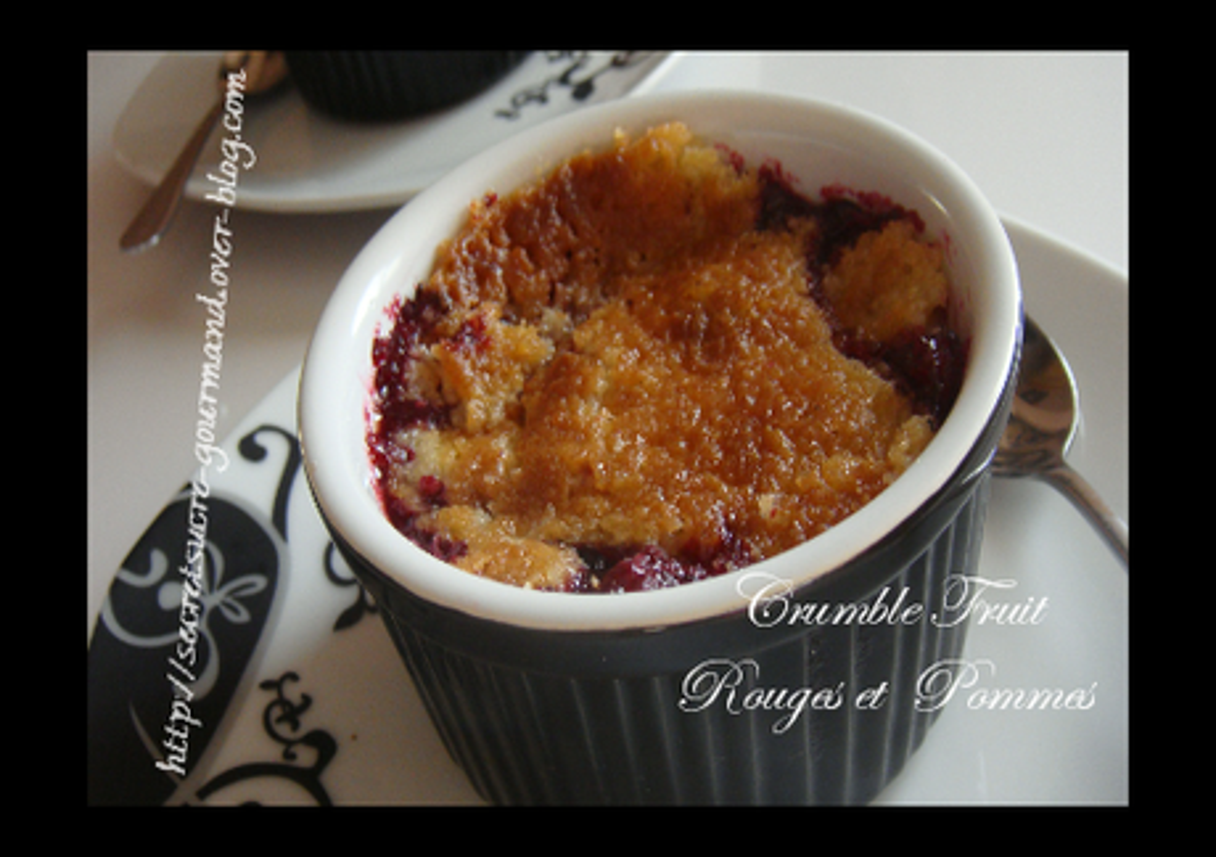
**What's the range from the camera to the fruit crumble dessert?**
Roughly 21.5 cm

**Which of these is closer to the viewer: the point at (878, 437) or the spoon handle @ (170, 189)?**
The point at (878, 437)

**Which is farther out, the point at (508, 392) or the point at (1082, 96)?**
The point at (1082, 96)

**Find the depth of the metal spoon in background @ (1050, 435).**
Roughly 24.3 cm

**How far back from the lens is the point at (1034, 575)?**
Roughly 23.7 cm

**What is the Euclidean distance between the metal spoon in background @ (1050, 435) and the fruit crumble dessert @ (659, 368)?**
Roughly 6.4 cm

